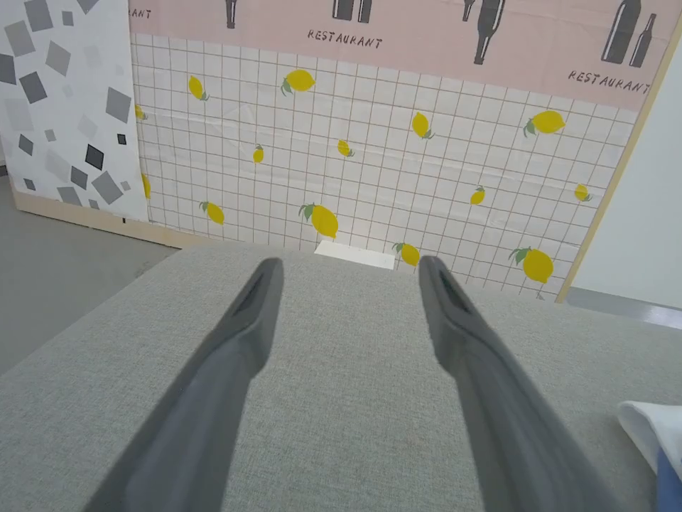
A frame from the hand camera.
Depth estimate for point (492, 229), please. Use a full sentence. The camera sees point (492, 229) at a depth of 36.9 in.
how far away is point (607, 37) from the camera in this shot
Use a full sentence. From the viewpoint of this photo, point (607, 37) is 28.1 in away.
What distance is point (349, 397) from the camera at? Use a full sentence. In this image, the depth of point (349, 397) is roughly 11.2 in.
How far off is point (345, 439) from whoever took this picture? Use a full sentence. Point (345, 439) is at a depth of 9.9 in.
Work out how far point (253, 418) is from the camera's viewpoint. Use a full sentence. The distance between the lens and point (253, 418) is 10.1 in.
